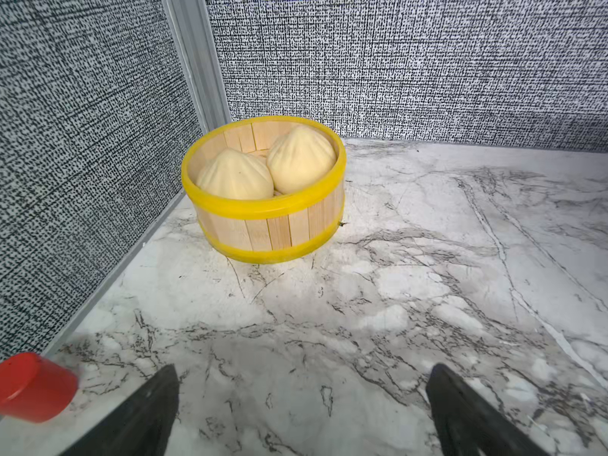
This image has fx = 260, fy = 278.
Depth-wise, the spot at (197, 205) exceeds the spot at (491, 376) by 5.3 cm.
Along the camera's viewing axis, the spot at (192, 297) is 22.0 cm out.
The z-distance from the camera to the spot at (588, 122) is 36.6 cm.
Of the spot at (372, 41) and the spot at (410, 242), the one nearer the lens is the spot at (410, 242).
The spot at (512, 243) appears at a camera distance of 24.1 cm.
